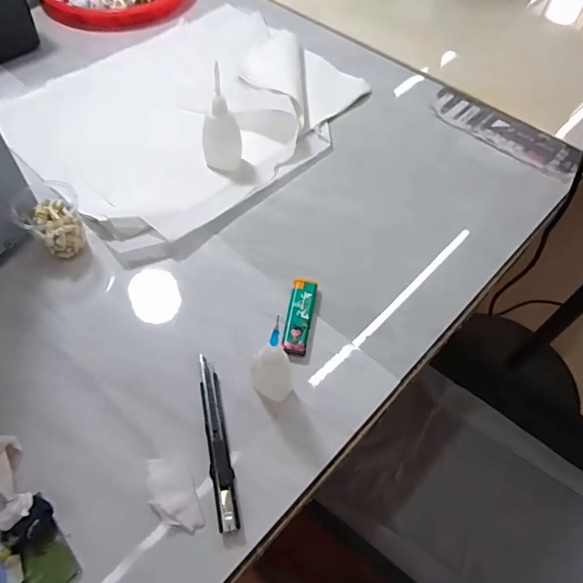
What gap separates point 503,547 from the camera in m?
0.550

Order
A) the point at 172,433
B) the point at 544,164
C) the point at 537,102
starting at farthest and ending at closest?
the point at 537,102 → the point at 544,164 → the point at 172,433

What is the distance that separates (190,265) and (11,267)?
0.169m

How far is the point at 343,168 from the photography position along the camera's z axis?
530 mm

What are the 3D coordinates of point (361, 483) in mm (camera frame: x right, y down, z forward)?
(90, 251, 578)

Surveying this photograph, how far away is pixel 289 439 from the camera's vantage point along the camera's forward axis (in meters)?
0.350

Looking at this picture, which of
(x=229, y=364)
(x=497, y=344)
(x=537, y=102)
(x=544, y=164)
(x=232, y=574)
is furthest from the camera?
(x=497, y=344)

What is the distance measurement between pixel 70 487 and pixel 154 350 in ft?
0.403

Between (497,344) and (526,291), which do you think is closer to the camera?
(526,291)

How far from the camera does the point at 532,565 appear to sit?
542 mm

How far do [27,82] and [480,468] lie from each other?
797 millimetres

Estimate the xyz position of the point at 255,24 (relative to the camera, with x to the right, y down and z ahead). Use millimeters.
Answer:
(-54, -392, 694)

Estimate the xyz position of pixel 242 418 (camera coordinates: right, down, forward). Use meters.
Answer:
(-0.039, 0.102, 0.356)

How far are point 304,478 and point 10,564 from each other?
0.205 m

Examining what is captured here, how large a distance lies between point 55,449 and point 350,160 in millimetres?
420

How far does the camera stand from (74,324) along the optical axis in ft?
1.307

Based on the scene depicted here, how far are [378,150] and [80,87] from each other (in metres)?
0.375

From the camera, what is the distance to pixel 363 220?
501mm

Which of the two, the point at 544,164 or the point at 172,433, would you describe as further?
the point at 544,164

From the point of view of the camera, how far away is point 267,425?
0.356m

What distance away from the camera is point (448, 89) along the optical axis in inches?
24.62

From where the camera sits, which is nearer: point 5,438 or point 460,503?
point 5,438

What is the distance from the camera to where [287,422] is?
358 mm
